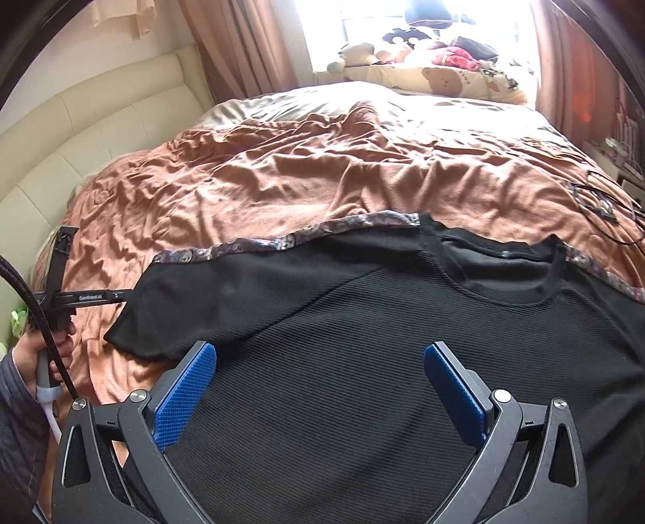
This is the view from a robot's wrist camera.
- the spot at pixel x=315, y=258 vs the spot at pixel x=435, y=473 nearer: The spot at pixel x=435, y=473
- estimated 3D distance, the spot at pixel x=331, y=441 to the spot at pixel x=322, y=347: 86 millimetres
- front-most of the spot at pixel x=141, y=349, the spot at pixel x=123, y=231: The spot at pixel x=141, y=349
- camera proximity the spot at pixel x=331, y=441 vs the spot at pixel x=483, y=314: The spot at pixel x=331, y=441
- the spot at pixel x=322, y=347 depth from viewpoint: 228 millimetres
